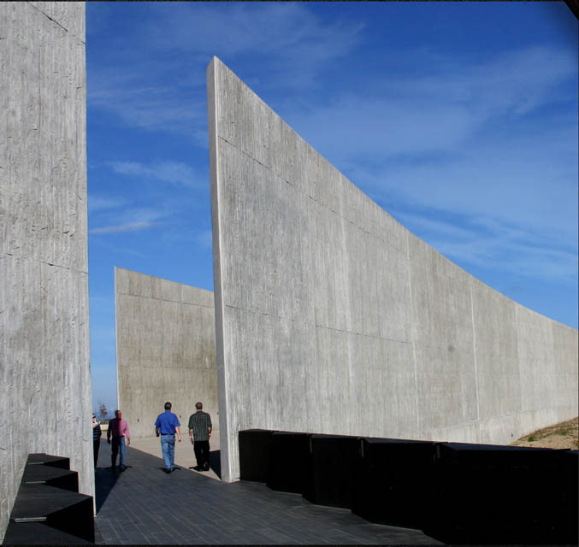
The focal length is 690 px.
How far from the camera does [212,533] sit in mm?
7734

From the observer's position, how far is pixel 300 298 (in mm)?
15398

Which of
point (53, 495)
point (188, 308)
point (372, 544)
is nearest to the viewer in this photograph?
point (53, 495)

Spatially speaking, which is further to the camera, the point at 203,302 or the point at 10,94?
the point at 203,302

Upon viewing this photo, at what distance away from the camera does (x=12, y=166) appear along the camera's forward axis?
27.7 feet

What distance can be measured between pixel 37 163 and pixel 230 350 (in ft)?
16.5

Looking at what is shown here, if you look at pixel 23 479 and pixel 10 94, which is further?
pixel 10 94

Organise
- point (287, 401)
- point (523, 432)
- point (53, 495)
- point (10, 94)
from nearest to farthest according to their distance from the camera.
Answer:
point (53, 495)
point (10, 94)
point (287, 401)
point (523, 432)

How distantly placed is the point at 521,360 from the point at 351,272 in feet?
81.5

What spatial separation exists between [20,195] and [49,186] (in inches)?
22.7

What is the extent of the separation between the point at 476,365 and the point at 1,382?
26.2 metres

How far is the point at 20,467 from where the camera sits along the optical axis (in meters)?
7.99

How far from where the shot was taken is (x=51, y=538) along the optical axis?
4254mm

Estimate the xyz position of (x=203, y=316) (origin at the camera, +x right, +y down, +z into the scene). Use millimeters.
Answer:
(-3878, 1958, 31203)

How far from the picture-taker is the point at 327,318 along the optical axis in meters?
16.8

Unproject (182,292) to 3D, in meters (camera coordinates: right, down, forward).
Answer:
(-4.64, 0.83, 29.84)

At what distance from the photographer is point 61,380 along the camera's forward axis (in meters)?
8.92

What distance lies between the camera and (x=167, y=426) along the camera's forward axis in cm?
1377

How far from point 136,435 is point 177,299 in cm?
628

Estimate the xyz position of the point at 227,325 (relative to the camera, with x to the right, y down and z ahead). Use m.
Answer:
(-1.11, 0.94, 12.45)

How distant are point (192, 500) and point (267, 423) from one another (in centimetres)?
339

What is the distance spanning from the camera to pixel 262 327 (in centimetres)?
1366

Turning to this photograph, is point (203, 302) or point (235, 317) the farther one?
point (203, 302)
